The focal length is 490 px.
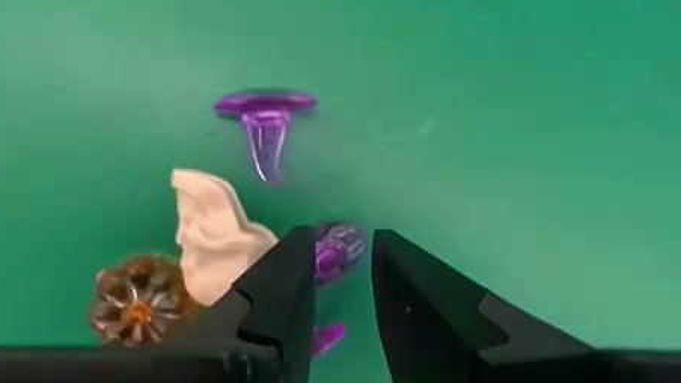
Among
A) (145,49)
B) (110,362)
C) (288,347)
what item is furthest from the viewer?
(145,49)

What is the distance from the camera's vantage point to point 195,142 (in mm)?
117

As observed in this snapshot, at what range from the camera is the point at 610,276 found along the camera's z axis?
0.450 ft

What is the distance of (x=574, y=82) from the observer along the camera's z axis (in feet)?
0.44

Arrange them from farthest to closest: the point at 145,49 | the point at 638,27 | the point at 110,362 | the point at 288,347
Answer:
the point at 638,27 → the point at 145,49 → the point at 288,347 → the point at 110,362

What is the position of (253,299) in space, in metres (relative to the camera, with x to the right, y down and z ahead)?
(-0.013, 0.016, 0.071)

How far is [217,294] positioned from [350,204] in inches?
1.54

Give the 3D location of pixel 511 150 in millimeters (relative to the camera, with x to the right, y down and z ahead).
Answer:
(45, -11, 131)

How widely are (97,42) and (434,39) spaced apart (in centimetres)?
8.5

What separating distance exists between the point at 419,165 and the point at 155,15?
0.08m

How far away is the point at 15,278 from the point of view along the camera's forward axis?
11.0cm

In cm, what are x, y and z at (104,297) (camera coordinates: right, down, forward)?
(-5.6, 2.5, 11.2)

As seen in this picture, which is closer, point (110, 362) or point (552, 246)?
point (110, 362)

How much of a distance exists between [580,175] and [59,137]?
134 mm

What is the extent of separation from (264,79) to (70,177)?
0.173ft

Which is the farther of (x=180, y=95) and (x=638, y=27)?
(x=638, y=27)

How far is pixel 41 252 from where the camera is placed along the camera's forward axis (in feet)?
0.36

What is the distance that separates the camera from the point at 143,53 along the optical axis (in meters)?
0.12

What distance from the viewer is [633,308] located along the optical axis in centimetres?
13.8

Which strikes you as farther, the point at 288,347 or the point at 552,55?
the point at 552,55

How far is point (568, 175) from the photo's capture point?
0.13 meters

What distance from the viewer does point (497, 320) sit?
0.219 feet

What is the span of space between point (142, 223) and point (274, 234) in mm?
32
